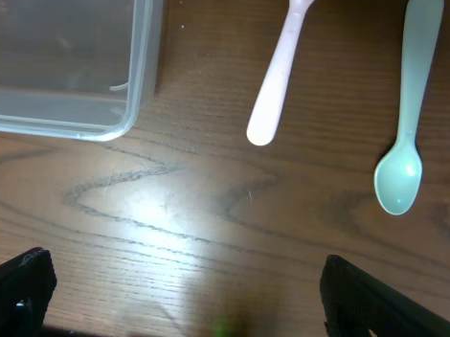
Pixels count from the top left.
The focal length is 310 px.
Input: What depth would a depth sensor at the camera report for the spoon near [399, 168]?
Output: Approximately 23.4 centimeters
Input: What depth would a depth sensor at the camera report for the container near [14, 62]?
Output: Approximately 25.6 centimeters
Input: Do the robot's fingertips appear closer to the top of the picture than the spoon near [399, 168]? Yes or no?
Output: No
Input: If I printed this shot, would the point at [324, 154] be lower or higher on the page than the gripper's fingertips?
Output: Higher
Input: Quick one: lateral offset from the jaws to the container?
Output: Left 14.1 centimeters
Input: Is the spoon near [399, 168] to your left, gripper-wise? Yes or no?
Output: No
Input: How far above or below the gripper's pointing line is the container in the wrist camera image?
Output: Up 4.1 centimeters
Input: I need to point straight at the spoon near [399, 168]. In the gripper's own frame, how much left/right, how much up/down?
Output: Right 16.4 centimeters / down 2.9 centimeters
